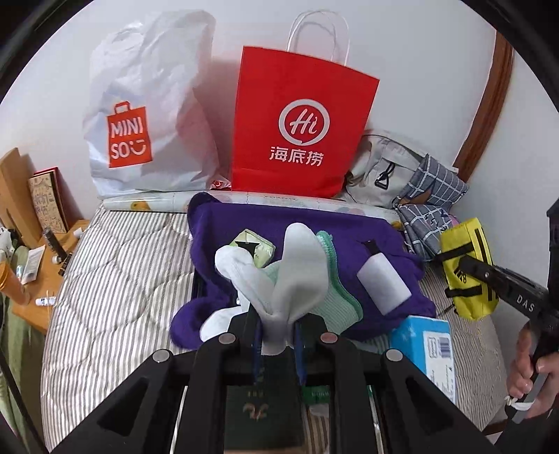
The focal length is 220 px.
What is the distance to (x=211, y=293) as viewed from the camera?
0.777 ft

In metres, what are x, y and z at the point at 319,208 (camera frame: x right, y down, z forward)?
(0.075, -0.060, 0.365)

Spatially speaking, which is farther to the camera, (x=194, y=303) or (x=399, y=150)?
(x=399, y=150)

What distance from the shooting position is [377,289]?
284mm

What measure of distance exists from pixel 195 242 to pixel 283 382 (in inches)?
7.97

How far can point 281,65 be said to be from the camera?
9.34 inches

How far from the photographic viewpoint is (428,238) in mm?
343

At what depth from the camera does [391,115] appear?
1.355 feet

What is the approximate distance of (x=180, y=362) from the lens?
0.219ft

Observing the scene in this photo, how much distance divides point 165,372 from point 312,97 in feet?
1.203

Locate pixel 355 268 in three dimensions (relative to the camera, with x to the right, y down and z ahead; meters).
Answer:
(0.130, 0.041, 0.331)

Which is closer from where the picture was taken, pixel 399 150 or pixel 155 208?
pixel 155 208

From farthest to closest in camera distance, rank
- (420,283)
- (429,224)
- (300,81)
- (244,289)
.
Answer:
(429,224) > (420,283) > (300,81) > (244,289)

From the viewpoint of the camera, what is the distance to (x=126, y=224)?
1.011ft

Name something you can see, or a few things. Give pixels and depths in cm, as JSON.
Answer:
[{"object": "white block", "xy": [383, 283], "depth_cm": 27.1}, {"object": "red paper bag", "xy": [300, 129], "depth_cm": 32.2}, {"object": "dark box", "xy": [260, 412], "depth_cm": 13.4}, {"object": "white Miniso plastic bag", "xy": [147, 119], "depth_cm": 22.3}, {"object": "blue box", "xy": [433, 349], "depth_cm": 19.3}]

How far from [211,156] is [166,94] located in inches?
6.07

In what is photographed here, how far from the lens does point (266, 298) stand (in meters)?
0.108

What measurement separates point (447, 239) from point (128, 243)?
44.0 centimetres
